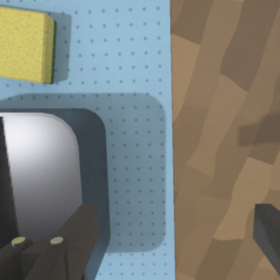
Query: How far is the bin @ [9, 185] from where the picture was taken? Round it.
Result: The camera is 30 centimeters from the bin @ [9, 185].
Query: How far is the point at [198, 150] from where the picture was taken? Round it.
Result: The camera is 27 centimeters from the point at [198, 150].
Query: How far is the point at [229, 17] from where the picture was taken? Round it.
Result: The camera is 24 centimeters from the point at [229, 17].
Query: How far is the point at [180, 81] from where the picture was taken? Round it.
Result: The camera is 26 centimeters from the point at [180, 81].
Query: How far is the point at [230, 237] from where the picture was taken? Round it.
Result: The camera is 29 centimeters from the point at [230, 237].
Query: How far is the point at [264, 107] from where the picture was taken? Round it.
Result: The camera is 25 centimeters from the point at [264, 107].
